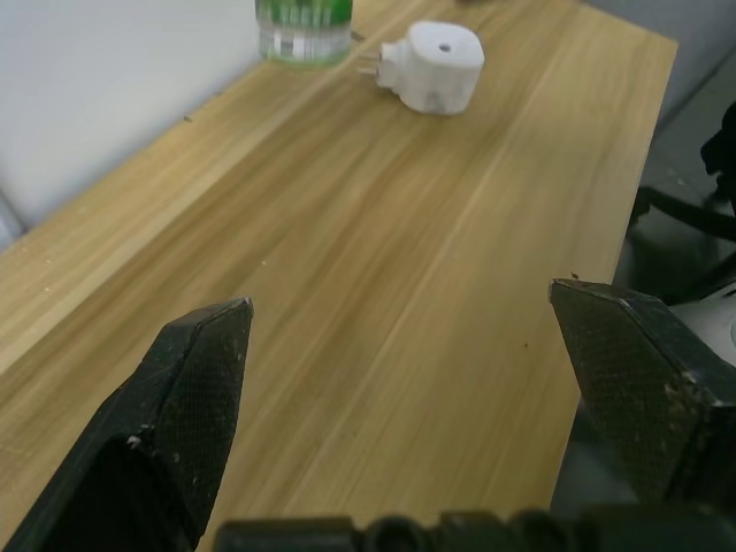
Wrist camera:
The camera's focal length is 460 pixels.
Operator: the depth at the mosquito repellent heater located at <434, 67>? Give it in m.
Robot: Roughly 0.330 m from the viewpoint.
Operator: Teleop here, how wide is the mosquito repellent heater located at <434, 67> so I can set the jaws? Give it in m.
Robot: 0.079 m, roughly.
